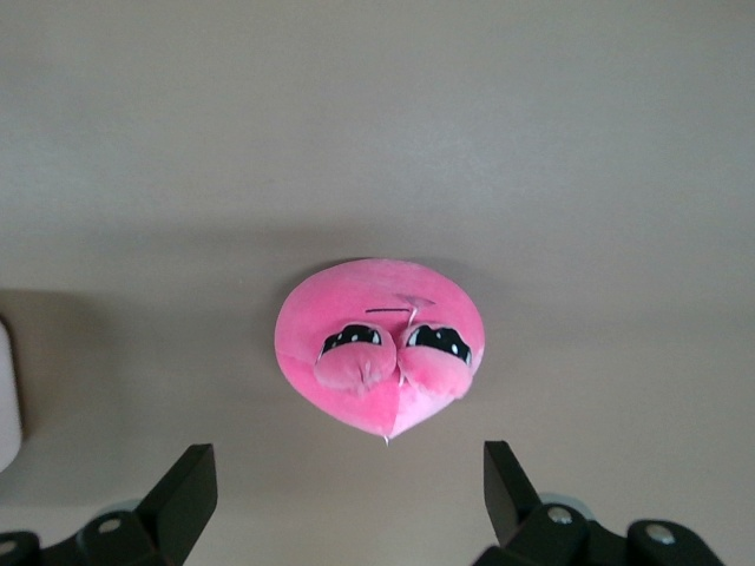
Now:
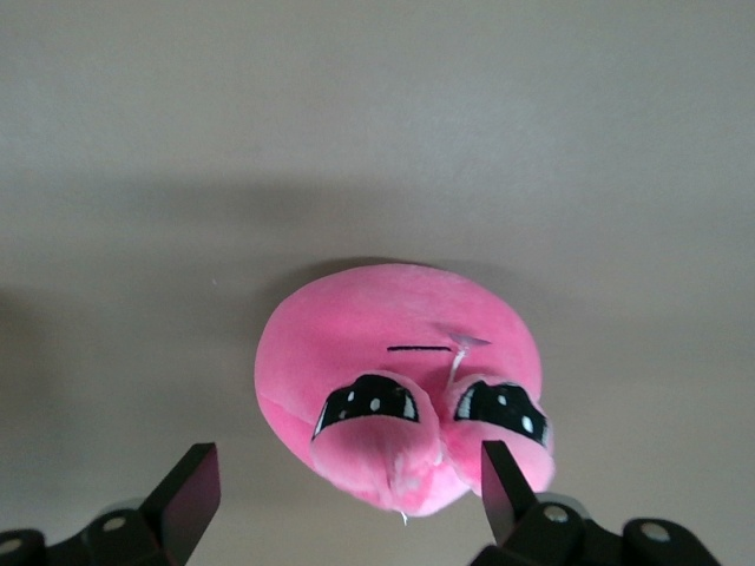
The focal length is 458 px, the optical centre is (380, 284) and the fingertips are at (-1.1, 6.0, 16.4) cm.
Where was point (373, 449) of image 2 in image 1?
[352, 360]
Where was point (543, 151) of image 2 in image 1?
[481, 173]
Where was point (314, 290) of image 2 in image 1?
[315, 279]
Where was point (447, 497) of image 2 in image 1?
[413, 414]
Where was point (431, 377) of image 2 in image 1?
[394, 326]
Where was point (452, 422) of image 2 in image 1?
[404, 348]
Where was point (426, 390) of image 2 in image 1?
[389, 331]
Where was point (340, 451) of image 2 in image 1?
[332, 364]
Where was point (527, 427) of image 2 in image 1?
[454, 350]
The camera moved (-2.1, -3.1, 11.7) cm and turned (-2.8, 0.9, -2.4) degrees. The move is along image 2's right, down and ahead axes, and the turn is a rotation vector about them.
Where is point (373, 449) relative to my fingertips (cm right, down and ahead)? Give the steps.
In image 1: (352, 360)
Lens distortion: small
Without the rotation = (352, 360) rotated by (2.8, -0.9, 2.4) degrees = (342, 336)
Shift in y = 336 - 449 = -113 px
Pixels from centre = 336 - 284 = 52 px
Depth = (focal length * move down - pixels from centre * move ahead) / shift = (458 * (-3.1) - 52 * 11.7) / (-113) = (-1419.8 - 608.4) / (-113) = -2028.2 / (-113) = 17.9 cm
Right of the camera = (x - centre x) * depth / focal length = (373 - 380) * 17.9 / 458 = -0.3 cm
Down from the camera = (y - centre y) * depth / focal length = (449 - 284) * 17.9 / 458 = 6.4 cm
From the fingertips = (right, down, depth) - fingertips = (-0.3, 6.4, 17.9) - (-1.1, 6.0, 16.4) = (0.8, 0.4, 1.5) cm
Would the fingertips close on that exact spot? no
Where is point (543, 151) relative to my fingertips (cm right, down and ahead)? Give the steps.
In image 1: (481, 173)
Lens distortion: small
Without the rotation = (481, 173) rotated by (2.8, -0.9, 2.4) degrees = (480, 154)
Shift in x = 480 - 543 = -63 px
Pixels from centre = 480 - 380 = 100 px
Depth = (focal length * move right - pixels from centre * move ahead) / shift = (458 * (-2.1) - 100 * 11.7) / (-63) = (-961.8 - 1170) / (-63) = -2131.8 / (-63) = 33.8 cm
Right of the camera = (x - centre x) * depth / focal length = (543 - 380) * 33.8 / 458 = 12.0 cm
Down from the camera = (y - centre y) * depth / focal length = (151 - 284) * 33.8 / 458 = -9.8 cm
From the fingertips = (right, down, depth) - fingertips = (12.0, -9.8, 33.8) - (-1.1, 6.0, 16.4) = (13.1, -15.8, 17.4) cm
Would the fingertips close on that exact spot? no
